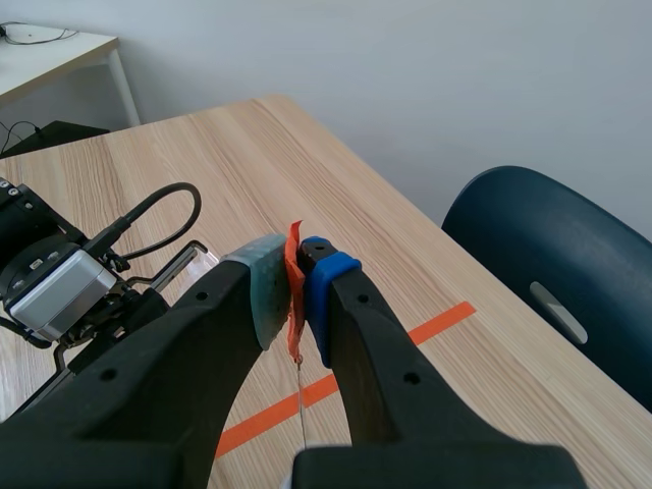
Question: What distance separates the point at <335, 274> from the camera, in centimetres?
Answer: 10 cm.

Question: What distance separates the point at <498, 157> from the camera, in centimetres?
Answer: 104 cm.

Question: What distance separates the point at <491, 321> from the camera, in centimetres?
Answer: 48 cm.

